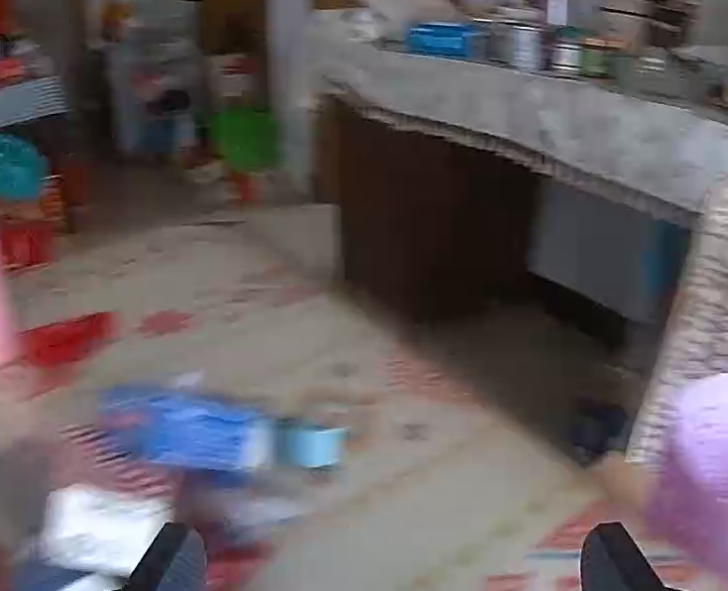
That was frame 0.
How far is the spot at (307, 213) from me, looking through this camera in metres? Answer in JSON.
{"estimate_m": 2.93}
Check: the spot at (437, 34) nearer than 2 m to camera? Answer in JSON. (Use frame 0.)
{"estimate": true}
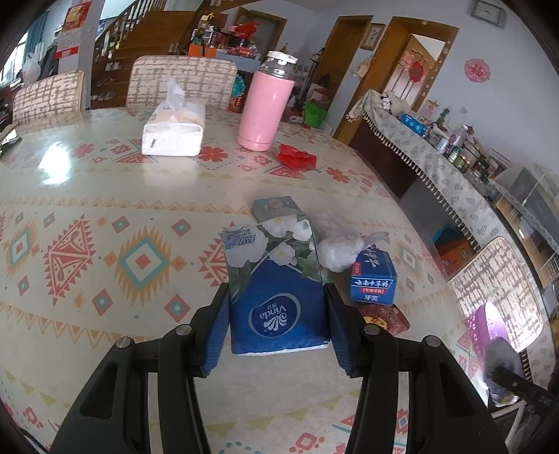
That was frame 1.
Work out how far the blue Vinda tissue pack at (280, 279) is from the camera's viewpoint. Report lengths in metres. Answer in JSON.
{"estimate_m": 0.10}
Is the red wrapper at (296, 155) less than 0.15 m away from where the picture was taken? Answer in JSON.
{"estimate": false}
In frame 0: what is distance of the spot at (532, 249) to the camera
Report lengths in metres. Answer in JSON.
{"estimate_m": 2.02}
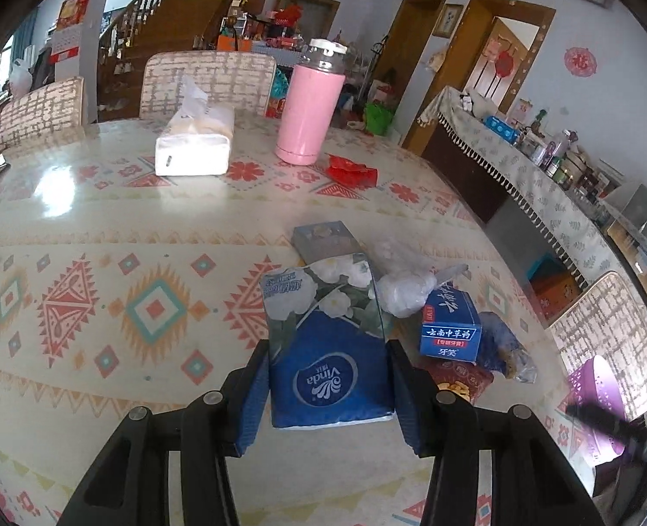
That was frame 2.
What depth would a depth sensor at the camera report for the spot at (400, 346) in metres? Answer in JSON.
{"estimate_m": 0.10}
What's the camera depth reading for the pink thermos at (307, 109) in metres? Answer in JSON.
{"estimate_m": 0.30}
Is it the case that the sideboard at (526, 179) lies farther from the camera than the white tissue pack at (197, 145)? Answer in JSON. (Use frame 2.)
{"estimate": true}
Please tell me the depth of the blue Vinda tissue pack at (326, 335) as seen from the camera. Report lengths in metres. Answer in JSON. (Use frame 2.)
{"estimate_m": 0.10}
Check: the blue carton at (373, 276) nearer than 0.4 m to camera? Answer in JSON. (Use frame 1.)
{"estimate": true}
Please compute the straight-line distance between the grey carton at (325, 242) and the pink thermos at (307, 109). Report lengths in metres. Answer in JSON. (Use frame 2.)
{"estimate_m": 0.19}
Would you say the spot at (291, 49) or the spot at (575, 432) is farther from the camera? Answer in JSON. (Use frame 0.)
{"estimate": "spot at (291, 49)"}
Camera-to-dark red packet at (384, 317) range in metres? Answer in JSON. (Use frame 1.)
{"estimate_m": 0.18}
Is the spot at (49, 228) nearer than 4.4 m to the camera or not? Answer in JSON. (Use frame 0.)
{"estimate": true}
